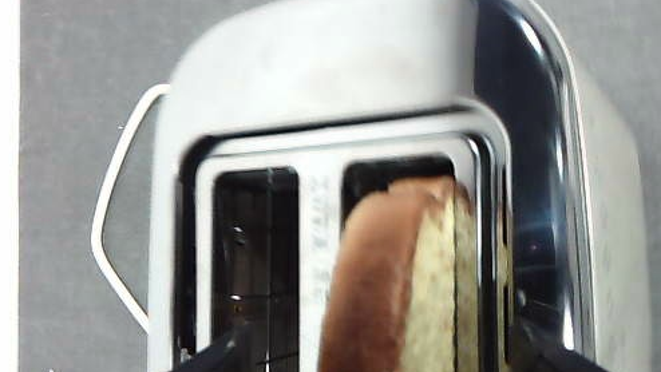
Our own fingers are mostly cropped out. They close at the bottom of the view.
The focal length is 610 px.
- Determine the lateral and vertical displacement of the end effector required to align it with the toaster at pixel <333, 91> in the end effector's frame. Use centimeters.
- 1.6 cm left, then 4.2 cm up
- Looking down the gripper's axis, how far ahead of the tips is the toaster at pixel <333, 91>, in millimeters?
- approx. 86 mm
